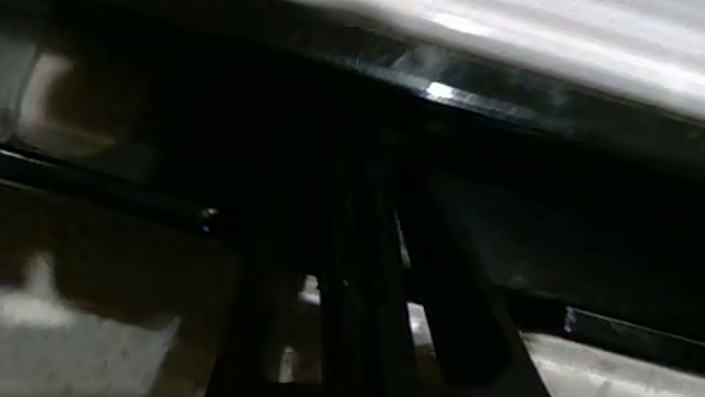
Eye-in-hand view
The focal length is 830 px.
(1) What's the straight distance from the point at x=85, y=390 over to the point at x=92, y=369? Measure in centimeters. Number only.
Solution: 0.4
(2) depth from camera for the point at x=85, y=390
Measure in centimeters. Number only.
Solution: 15.2
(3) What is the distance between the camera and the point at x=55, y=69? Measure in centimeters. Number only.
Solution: 14.6
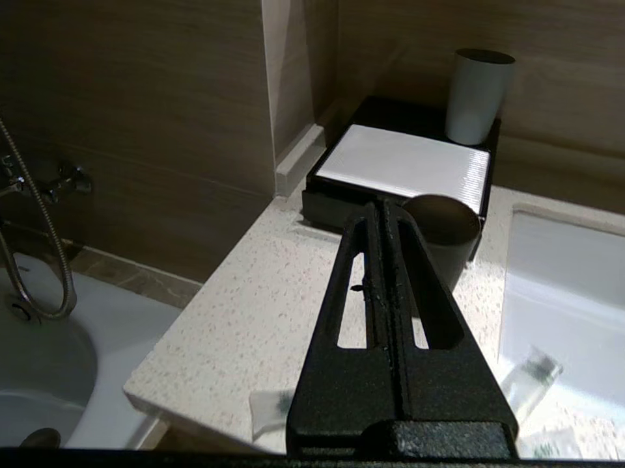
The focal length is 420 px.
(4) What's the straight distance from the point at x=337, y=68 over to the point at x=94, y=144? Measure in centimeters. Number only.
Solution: 39.1
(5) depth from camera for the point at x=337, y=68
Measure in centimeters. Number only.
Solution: 67.6
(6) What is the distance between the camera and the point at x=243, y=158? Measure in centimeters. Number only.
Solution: 57.1
